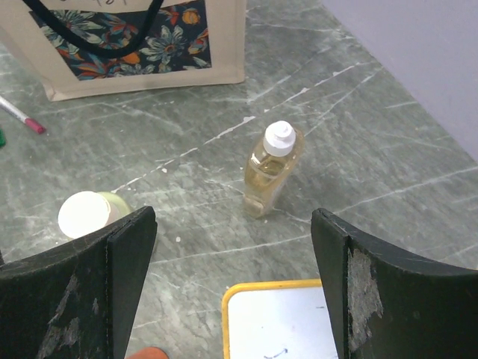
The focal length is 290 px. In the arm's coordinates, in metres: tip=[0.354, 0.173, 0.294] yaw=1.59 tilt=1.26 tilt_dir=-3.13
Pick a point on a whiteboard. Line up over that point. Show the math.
Whiteboard: pixel (274, 323)
Where the gripper would land: (237, 264)
Error right in the image ≈ 0.037 m
Error up in the image ≈ -0.066 m
Image right, in the arm's axes = (cos(yaw), sin(yaw)) = (cos(1.59), sin(1.59)) = (-0.019, 1.000)
Image up, in the arm's axes = (-sin(yaw), cos(yaw)) = (-1.000, -0.019)
Move = error right * image right + error up * image up = 0.037 * (-0.019, 1.000) + (-0.066) * (-1.000, -0.019) = (0.065, 0.038) m
Goal = tip + move = (0.354, 0.173) + (0.065, 0.038) = (0.419, 0.211) m
Length of the move = sqrt(0.065^2 + 0.038^2) = 0.075 m
Lined up already (within 0.02 m)? 0.075 >= 0.02, so no
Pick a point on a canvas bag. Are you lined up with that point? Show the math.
Canvas bag: pixel (191, 46)
Where the gripper would land: (237, 264)
Error right in the image ≈ -0.079 m
Error up in the image ≈ 0.327 m
Image right, in the arm's axes = (cos(yaw), sin(yaw)) = (cos(1.59), sin(1.59)) = (-0.019, 1.000)
Image up, in the arm's axes = (-sin(yaw), cos(yaw)) = (-1.000, -0.019)
Move = error right * image right + error up * image up = -0.079 * (-0.019, 1.000) + 0.327 * (-1.000, -0.019) = (-0.325, -0.085) m
Goal = tip + move = (0.354, 0.173) + (-0.325, -0.085) = (0.029, 0.088) m
Length of the move = sqrt((-0.325)^2 + (-0.085)^2) = 0.336 m
Lined up (within 0.02 m)? 0.336 >= 0.02, so no
